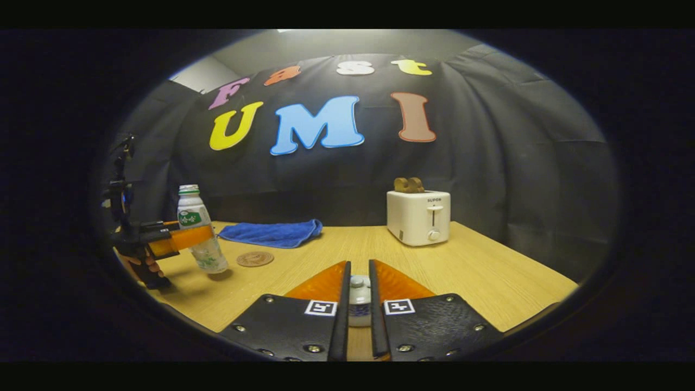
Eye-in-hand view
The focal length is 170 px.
1. Camera distance of the toaster at pixel column 418, row 216 in m? Digits only.
0.365
2. Between the toaster at pixel column 418, row 216 and the blue towel at pixel column 271, row 232, what's the distance in m? Digits only.
0.415
3. Which is at a greater distance from the camera, the blue towel at pixel column 271, row 232 or the round brown coaster at pixel column 254, row 258?
blue towel
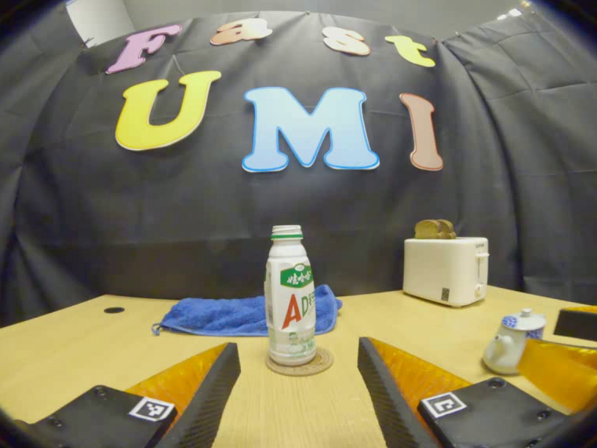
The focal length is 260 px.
4. Camera distance of the round coaster at pixel column 300, row 362 in m? Digits only.
0.296
5. Between the point at column 388, row 402 and the crumpled blue towel at pixel column 244, row 314, what's the distance in m? Digits only.
0.435
6. Which is at a greater distance from the camera, the point at column 346, row 351 or the crumpled blue towel at pixel column 244, row 314?
crumpled blue towel at pixel column 244, row 314
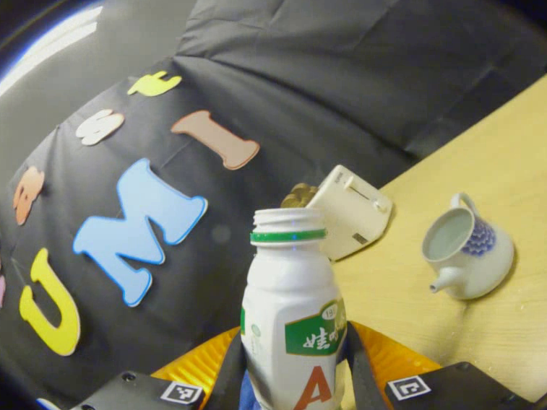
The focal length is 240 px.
7. Camera distance of the teapot at pixel column 467, row 245 in m? Digits only.
0.132
8. Between the teapot at pixel column 467, row 245 and the point at column 451, row 89, what's the distance in m? Digits only.
0.758
9. Which is at a greater distance from the camera, the point at column 135, row 331 or the point at column 251, row 333?
point at column 135, row 331
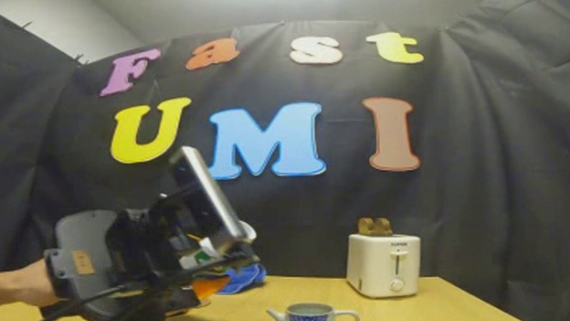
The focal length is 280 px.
10. Camera distance of the teapot at pixel column 315, row 319 in m? Digits only.
0.272
11. Between the point at column 319, row 99 and the teapot at pixel column 315, row 319, what's the distance in m? Digits only.
0.791
12. Which is at a greater distance from the camera, the point at column 157, row 159 or the point at column 366, row 284?
point at column 157, row 159
